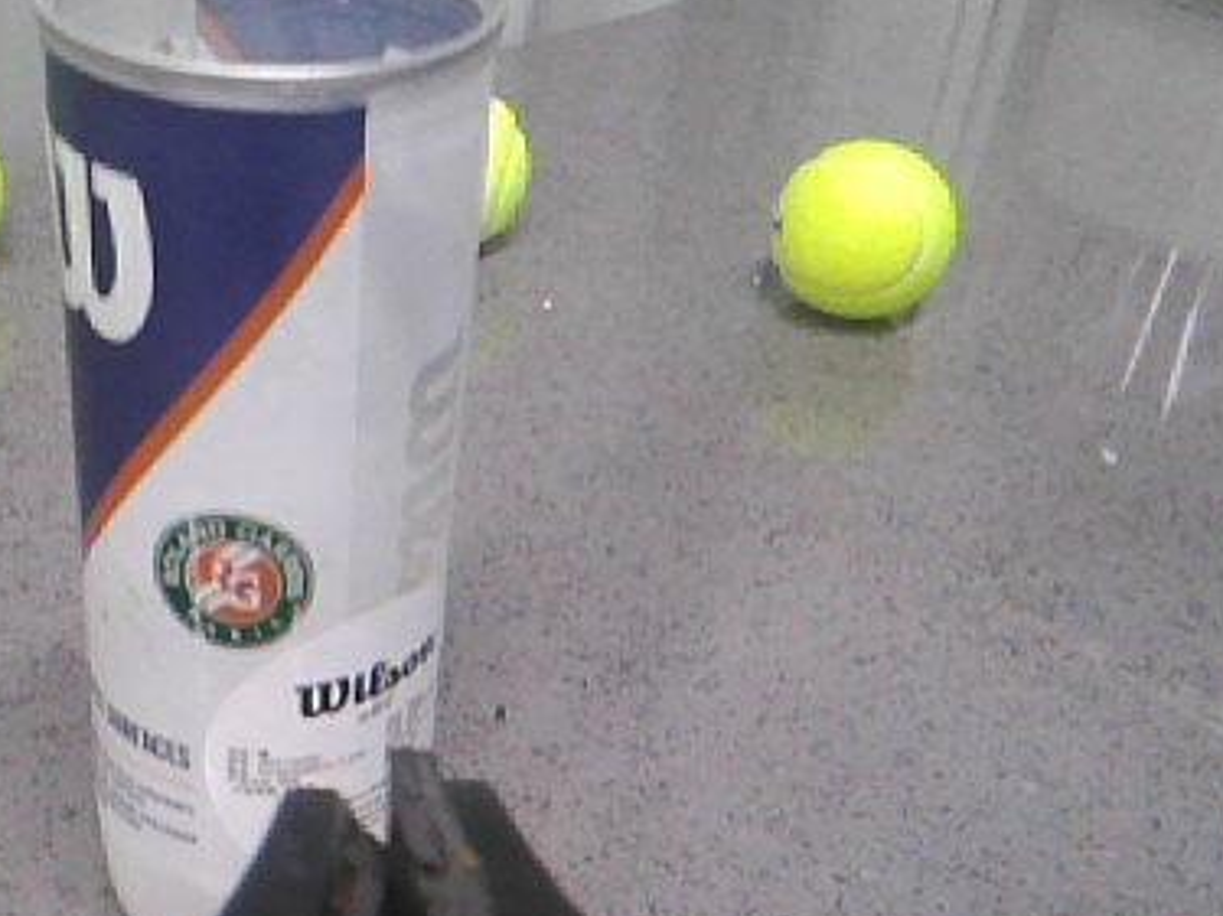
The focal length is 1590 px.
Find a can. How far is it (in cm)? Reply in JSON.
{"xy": [269, 86], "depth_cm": 22.4}
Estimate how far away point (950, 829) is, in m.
0.386
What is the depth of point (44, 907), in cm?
36.2
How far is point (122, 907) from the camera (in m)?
0.352
